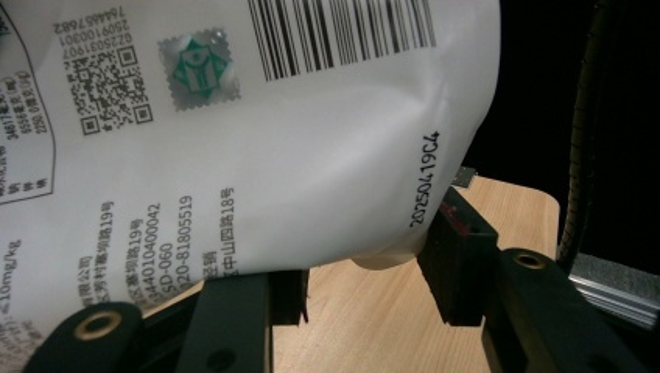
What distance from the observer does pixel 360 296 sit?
9.33 inches

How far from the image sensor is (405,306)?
0.750ft

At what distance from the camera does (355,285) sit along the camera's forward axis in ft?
0.81

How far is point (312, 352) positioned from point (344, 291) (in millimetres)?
51

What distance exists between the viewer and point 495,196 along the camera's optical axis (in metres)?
0.34

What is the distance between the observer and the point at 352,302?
233mm

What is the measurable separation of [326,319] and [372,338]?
0.106ft

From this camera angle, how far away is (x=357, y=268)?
260mm

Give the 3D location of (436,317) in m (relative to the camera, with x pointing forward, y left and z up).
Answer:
(0.220, -0.069, -0.086)

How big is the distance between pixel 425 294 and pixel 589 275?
1.01 meters

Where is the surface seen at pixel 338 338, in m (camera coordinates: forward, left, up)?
(0.209, -0.005, -0.094)

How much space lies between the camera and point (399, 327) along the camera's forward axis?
216 millimetres

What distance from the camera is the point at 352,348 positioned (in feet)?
0.67
